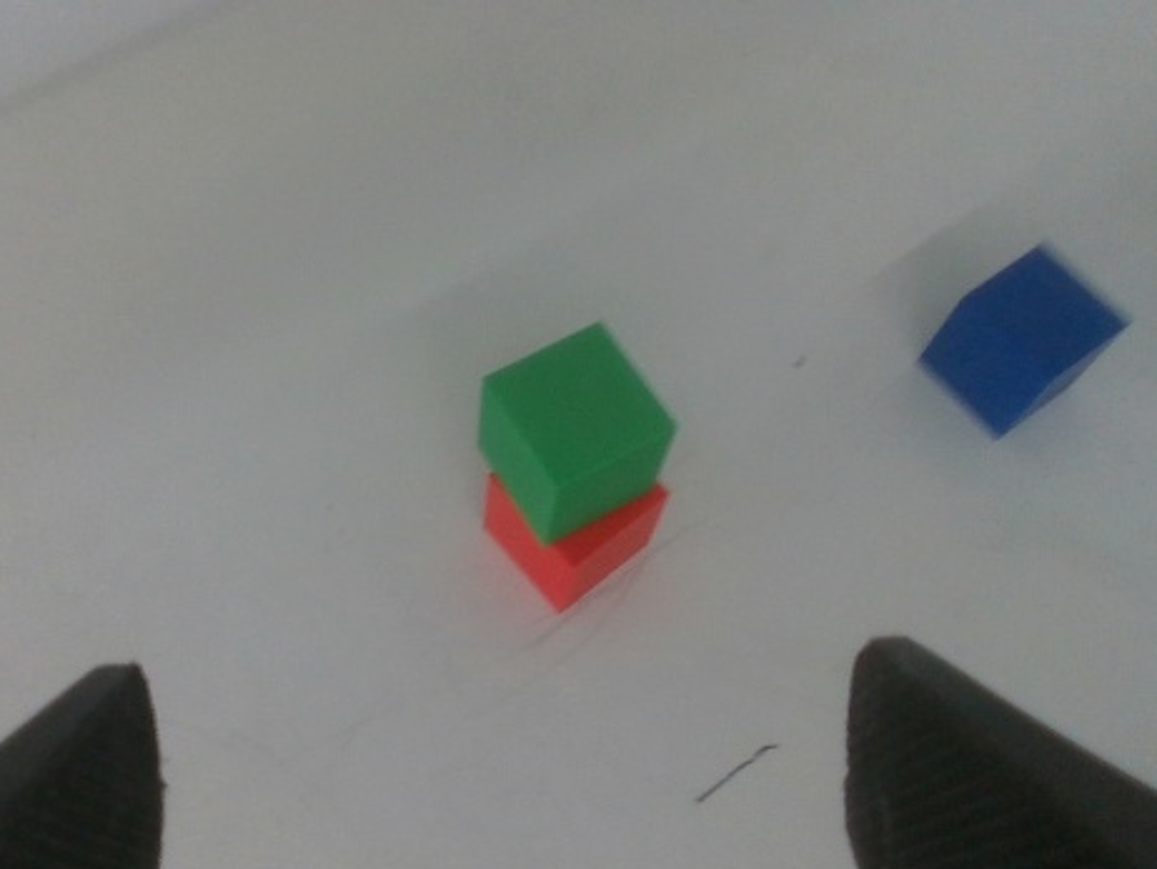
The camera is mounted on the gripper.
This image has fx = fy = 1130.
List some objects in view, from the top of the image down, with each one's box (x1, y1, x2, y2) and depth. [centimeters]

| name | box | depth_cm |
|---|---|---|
| blue cube | [922, 245, 1127, 438] | 45.3 |
| green cube | [478, 323, 676, 543] | 37.6 |
| red cube | [483, 473, 669, 611] | 41.9 |

